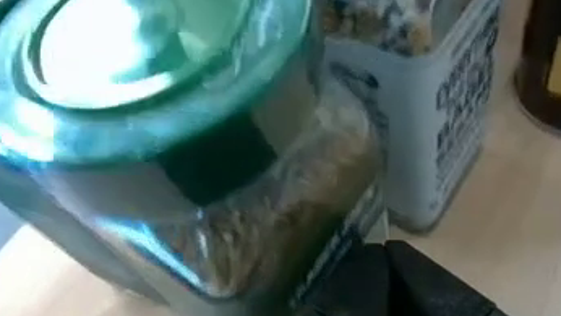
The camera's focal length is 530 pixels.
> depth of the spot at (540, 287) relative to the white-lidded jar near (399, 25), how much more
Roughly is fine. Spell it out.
two inches
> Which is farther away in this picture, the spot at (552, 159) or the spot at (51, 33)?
the spot at (552, 159)
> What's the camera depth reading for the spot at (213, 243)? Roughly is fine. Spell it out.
three inches
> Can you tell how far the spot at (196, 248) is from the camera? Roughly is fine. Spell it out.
three inches
